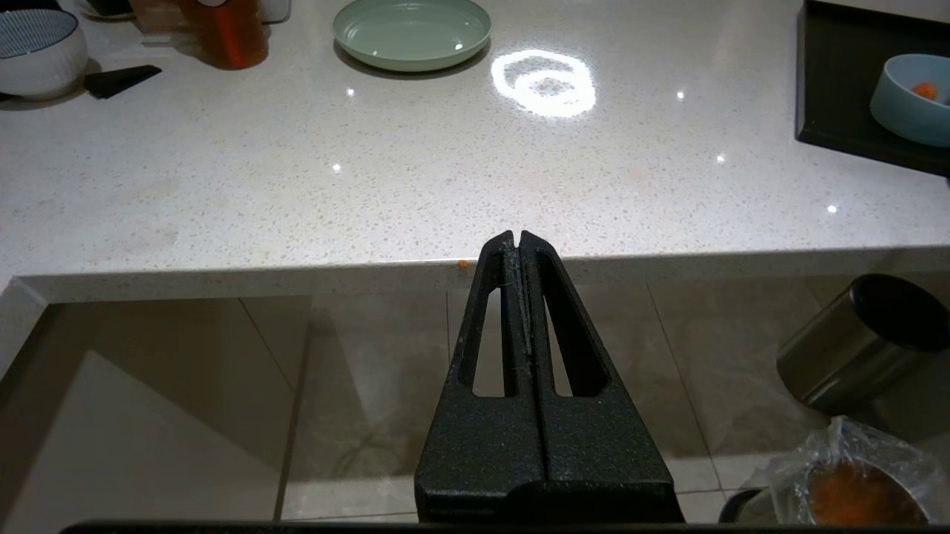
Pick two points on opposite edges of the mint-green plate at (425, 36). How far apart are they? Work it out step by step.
Physical span ≈ 19.1 cm
Edges: (333, 36), (490, 36)
Span in the image = 490 - 333 = 157 px
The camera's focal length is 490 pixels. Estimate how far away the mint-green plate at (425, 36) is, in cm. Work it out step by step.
Distance = focal length · physical span / span in the image = 490 · 19.1 / 157 = 59.6 cm
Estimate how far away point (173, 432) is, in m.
0.615
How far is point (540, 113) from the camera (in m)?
0.532
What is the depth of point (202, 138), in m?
0.486
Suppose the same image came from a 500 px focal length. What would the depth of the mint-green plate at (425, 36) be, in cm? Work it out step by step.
Distance = focal length · physical span / span in the image = 500 · 19.1 / 157 = 60.8 cm
